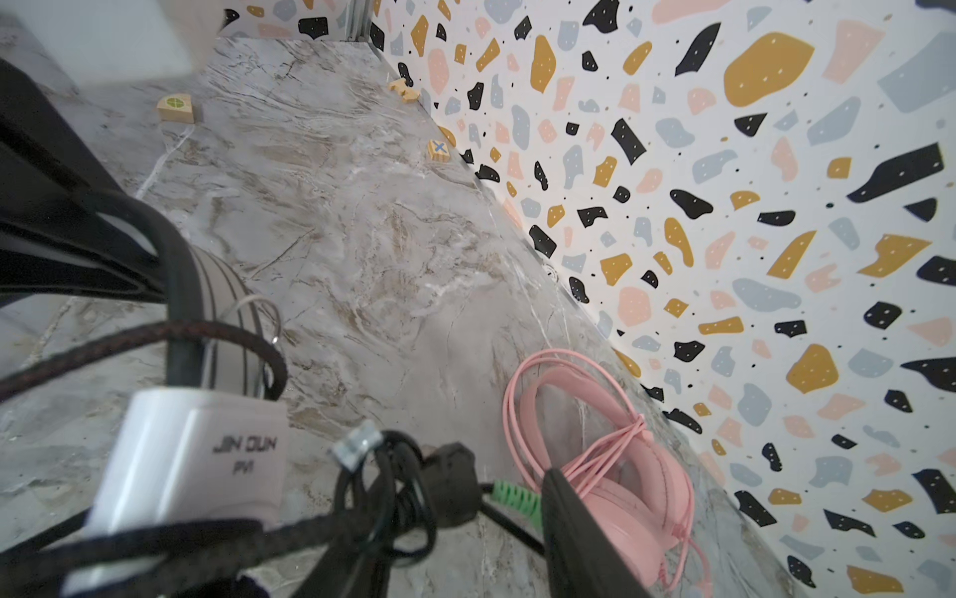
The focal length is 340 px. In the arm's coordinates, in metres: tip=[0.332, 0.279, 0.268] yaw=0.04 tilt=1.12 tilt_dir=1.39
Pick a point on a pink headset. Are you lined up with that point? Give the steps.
Pink headset: at (645, 524)
Where the gripper would land if lowered straight down: (456, 490)
Error right in the image ≈ 0.244 m
Error up in the image ≈ 0.000 m
Image right, in the arm's axes = (cos(yaw), sin(yaw)) = (cos(0.04), sin(0.04)) = (0.999, 0.040)
Image up, in the arm's axes = (-sin(yaw), cos(yaw)) = (-0.040, 0.999)
Move = error right · image right + error up · image up = 0.244 · (0.999, 0.040) + 0.000 · (-0.040, 0.999) = (0.244, 0.010) m
Target = tip + move = (0.332, 0.279) + (0.244, 0.010) = (0.576, 0.289) m
Distance to move = √(0.244² + 0.010²) = 0.244 m
Lined up (within 0.02 m)? 0.244 ≥ 0.02, so no
